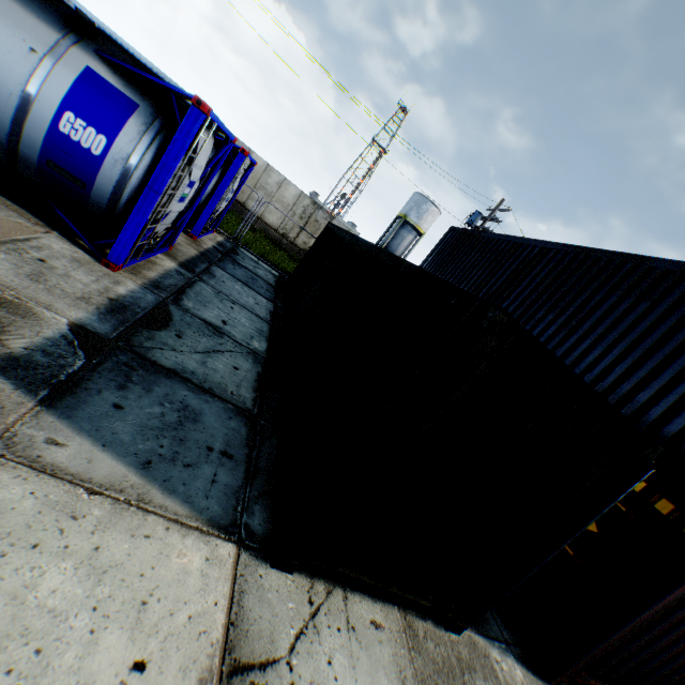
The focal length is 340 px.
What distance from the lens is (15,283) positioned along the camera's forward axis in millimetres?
3994

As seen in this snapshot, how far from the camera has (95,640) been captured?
6.61ft

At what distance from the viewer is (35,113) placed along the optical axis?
190 inches

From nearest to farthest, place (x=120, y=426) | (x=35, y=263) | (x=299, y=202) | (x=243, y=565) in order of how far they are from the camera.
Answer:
(x=243, y=565) → (x=120, y=426) → (x=35, y=263) → (x=299, y=202)

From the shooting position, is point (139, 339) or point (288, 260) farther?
point (288, 260)

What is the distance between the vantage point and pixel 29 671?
1.77 metres

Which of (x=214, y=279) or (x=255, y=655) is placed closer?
(x=255, y=655)

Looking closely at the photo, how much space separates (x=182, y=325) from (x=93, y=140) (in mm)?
2938

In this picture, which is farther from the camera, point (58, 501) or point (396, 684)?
point (396, 684)

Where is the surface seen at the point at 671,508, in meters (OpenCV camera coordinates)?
(4.14, 2.09, 4.31)

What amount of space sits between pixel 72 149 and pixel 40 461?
4.76 meters

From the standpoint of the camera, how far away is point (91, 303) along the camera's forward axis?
181 inches

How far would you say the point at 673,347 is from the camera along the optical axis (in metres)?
5.34

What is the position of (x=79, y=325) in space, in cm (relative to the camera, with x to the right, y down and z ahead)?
(-315, -20, 411)

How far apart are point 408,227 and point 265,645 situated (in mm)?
41756

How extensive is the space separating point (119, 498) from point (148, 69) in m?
6.32

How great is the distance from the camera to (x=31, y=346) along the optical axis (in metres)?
3.42

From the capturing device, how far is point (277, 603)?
114 inches

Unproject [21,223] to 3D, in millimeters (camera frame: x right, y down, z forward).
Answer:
(-4775, -1778, 5102)

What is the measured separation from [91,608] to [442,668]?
10.9 ft

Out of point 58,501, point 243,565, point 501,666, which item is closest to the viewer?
point 58,501

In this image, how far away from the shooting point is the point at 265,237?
2005 cm

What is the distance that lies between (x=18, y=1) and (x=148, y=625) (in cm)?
746
